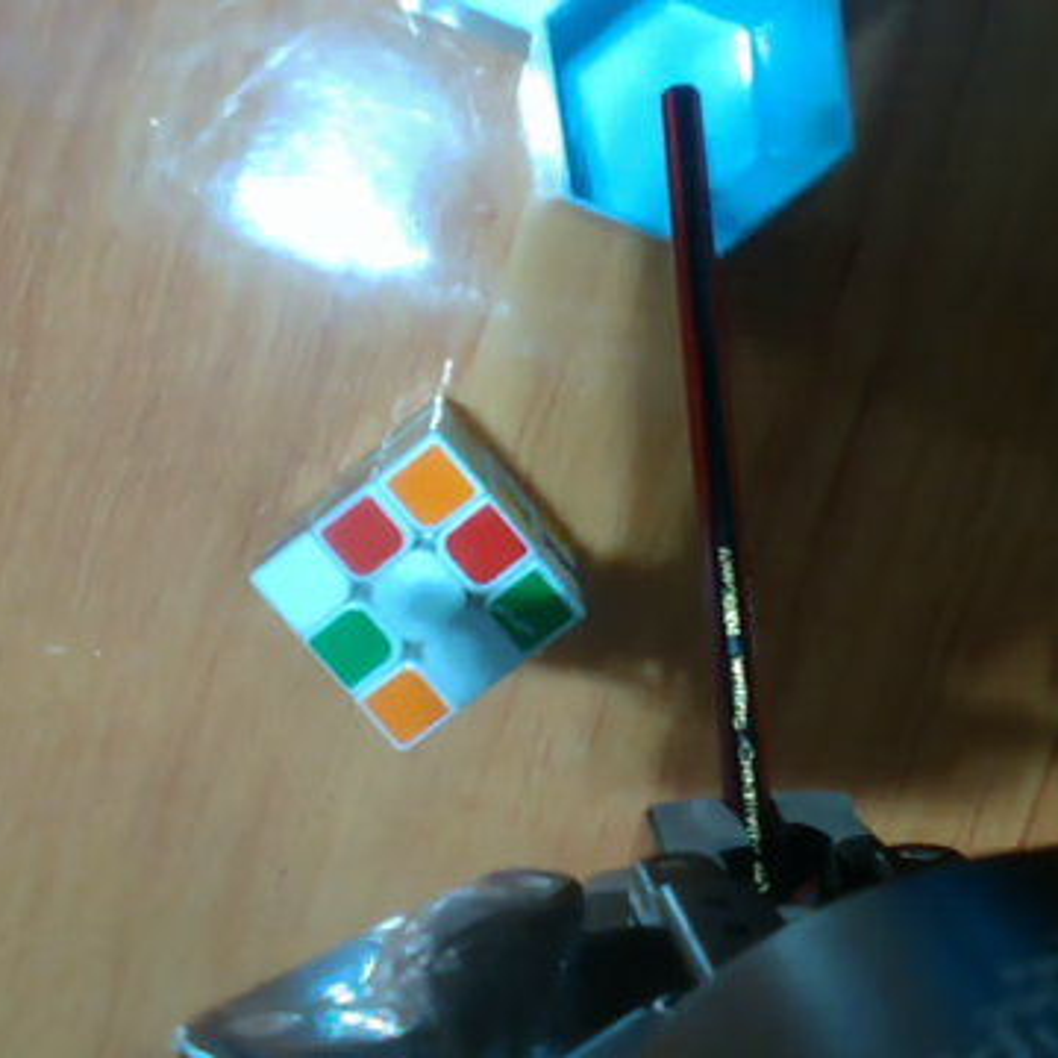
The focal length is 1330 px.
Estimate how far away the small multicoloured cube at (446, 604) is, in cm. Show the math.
True size ≈ 5.7 cm
Endpoints: (341, 484), (506, 672)
Apparent size = √((506 - 341)² + (672 - 484)²) = 250 px
Distance from the camera = focal length × true size / apparent size = 1330 × 5.7 / 250 = 30.3 cm
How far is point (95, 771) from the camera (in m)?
0.37
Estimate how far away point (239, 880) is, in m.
0.38
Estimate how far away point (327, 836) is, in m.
0.37
